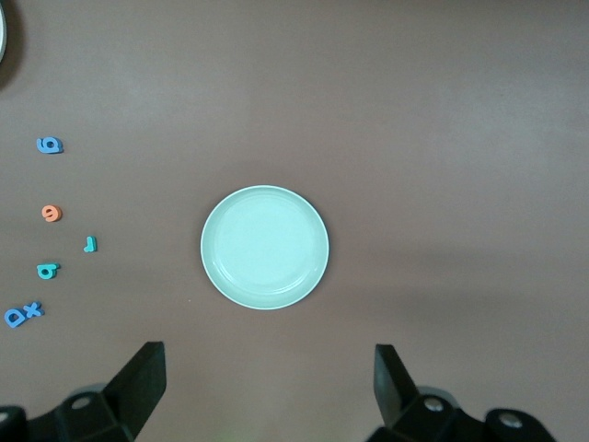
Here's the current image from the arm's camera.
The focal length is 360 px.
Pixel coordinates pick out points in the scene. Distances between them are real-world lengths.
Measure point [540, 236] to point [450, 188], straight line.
17.0 centimetres
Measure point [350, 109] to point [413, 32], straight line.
14.2 centimetres
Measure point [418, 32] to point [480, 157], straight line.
20.9 centimetres
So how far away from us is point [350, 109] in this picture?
53.8 centimetres
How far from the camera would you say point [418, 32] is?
51.8 centimetres
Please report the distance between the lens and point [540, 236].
56.9 centimetres
